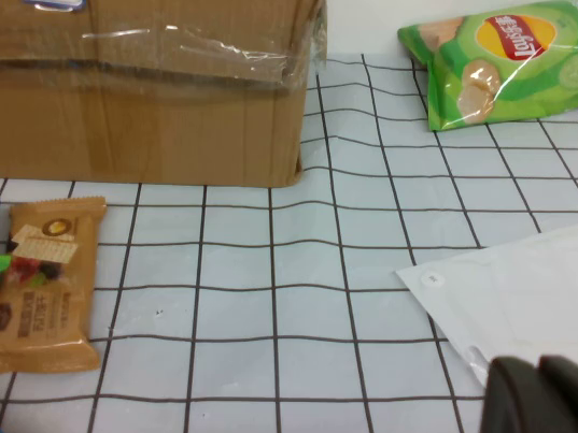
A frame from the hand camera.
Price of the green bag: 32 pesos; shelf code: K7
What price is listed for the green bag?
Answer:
32 pesos
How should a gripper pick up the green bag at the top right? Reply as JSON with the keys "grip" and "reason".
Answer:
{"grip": "gentle", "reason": "the chips inside could be crushed"}
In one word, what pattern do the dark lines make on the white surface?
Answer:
Grid
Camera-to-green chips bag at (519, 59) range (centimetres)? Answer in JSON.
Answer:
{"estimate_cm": 54.7}
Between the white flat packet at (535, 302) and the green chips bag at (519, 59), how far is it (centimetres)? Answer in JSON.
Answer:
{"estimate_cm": 22.5}
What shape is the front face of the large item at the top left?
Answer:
Rectangular
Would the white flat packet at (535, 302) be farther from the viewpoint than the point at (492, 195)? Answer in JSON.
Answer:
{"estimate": false}
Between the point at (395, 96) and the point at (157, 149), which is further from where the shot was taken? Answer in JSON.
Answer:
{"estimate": "point at (395, 96)"}
